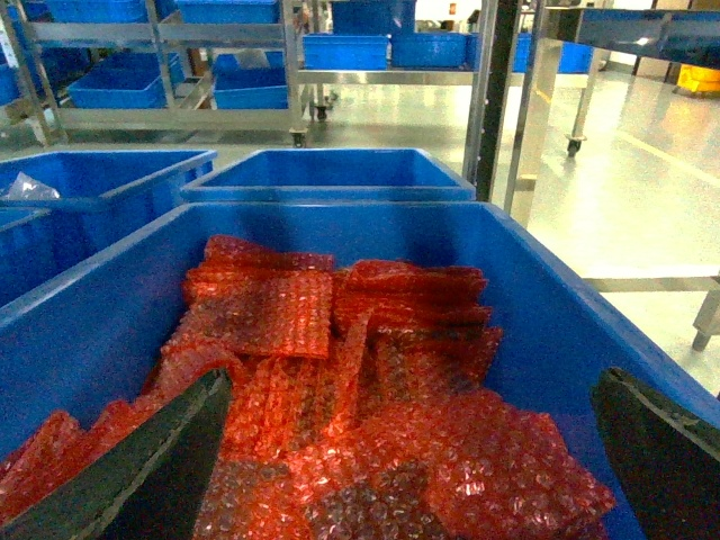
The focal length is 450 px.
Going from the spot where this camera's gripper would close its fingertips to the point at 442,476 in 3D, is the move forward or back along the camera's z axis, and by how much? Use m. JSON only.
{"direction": "forward", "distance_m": 0.122}

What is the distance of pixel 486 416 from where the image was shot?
0.861 ft

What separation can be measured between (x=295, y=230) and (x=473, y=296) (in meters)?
0.210

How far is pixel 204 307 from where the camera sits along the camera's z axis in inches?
16.33

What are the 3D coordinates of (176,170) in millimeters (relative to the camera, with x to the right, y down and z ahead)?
(-314, -176, 728)

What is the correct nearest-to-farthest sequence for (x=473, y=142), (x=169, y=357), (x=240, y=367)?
(x=240, y=367)
(x=169, y=357)
(x=473, y=142)

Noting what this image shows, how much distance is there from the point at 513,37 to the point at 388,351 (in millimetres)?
570

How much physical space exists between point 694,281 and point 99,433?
3.098 feet

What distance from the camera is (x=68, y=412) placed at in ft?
0.915

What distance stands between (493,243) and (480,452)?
255mm

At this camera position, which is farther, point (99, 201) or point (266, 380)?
point (99, 201)

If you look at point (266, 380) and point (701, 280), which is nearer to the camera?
point (266, 380)

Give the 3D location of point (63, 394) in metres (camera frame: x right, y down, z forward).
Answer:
(-0.189, 0.072, 0.276)

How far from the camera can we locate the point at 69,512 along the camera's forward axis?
60 mm

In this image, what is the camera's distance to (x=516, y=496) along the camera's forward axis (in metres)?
0.211

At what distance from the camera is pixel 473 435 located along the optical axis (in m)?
0.246

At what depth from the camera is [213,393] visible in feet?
0.289

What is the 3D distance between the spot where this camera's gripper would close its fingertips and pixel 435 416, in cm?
17.7

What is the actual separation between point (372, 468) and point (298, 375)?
12.0 centimetres

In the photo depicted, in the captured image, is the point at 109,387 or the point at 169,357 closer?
the point at 109,387

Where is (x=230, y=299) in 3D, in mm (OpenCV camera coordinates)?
(-129, 20, 417)

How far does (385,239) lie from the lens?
51.7 cm

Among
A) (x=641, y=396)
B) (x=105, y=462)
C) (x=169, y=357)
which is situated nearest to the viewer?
(x=105, y=462)

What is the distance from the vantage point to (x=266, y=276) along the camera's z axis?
0.451 m

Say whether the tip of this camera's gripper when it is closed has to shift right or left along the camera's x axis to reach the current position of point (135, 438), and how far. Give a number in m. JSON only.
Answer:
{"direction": "left", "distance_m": 0.048}

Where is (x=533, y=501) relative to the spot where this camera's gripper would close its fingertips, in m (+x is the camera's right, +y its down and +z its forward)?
(0.068, 0.082, 0.108)

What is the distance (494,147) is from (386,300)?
18.66 inches
